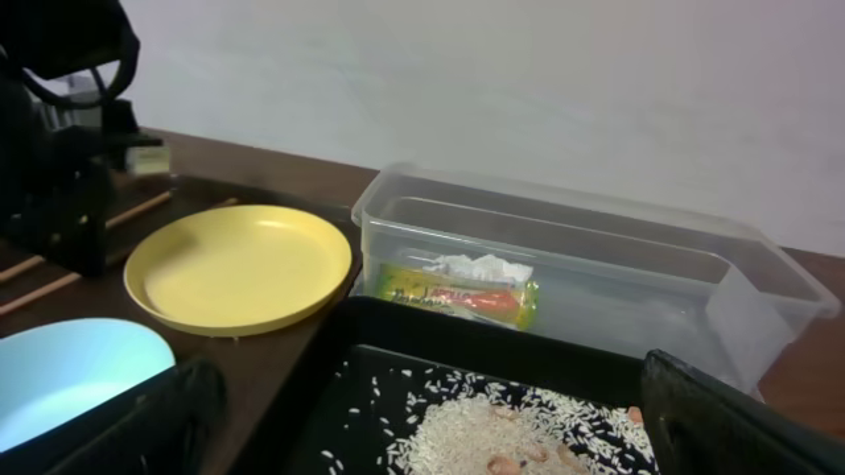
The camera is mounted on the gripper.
The distance from the fingertips to the black tray located at (x=379, y=335) is 0.233 m.
The along-axis distance from the fingertips to the light blue bowl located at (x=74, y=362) works out to 0.130 m.
The arm's lateral step to align the jaws with the plate located at (x=239, y=269) is 0.164 m to the left.
